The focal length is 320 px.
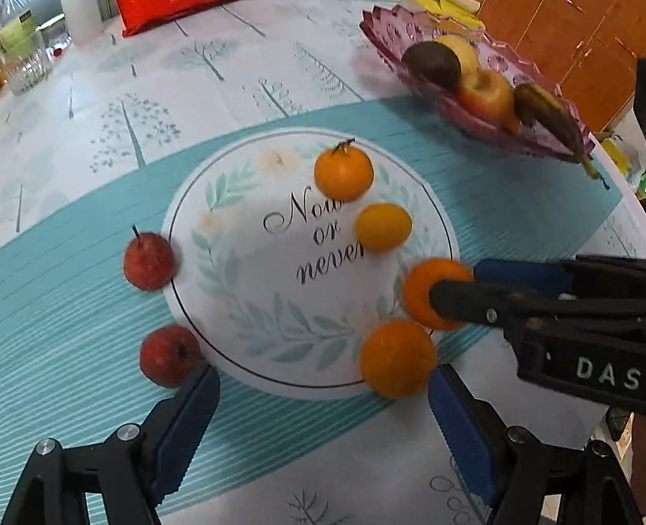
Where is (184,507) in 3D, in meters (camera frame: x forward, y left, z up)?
(0.121, 0.075, -0.130)

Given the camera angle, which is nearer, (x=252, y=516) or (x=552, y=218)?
(x=252, y=516)

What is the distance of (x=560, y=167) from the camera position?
0.30 meters

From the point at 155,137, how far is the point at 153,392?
0.20 meters

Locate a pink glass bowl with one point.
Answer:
(477, 125)

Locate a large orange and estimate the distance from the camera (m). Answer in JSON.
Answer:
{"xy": [418, 291], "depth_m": 0.166}

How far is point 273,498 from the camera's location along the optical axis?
0.13m

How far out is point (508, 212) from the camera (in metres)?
0.25

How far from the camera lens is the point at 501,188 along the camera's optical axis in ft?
0.85

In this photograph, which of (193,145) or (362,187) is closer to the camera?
(362,187)

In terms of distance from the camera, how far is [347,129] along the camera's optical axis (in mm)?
257

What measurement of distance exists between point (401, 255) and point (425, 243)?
2.3 cm

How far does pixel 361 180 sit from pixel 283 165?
0.06m

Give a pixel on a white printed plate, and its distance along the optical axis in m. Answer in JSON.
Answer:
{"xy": [269, 265], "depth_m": 0.191}

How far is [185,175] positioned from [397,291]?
17.0cm

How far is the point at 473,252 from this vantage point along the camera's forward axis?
219 millimetres

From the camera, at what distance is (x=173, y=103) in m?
0.25

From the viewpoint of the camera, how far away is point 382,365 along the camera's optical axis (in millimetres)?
143

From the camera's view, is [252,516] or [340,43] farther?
[340,43]

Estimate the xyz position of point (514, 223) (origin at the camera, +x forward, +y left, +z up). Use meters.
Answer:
(0.241, -0.166, 0.036)
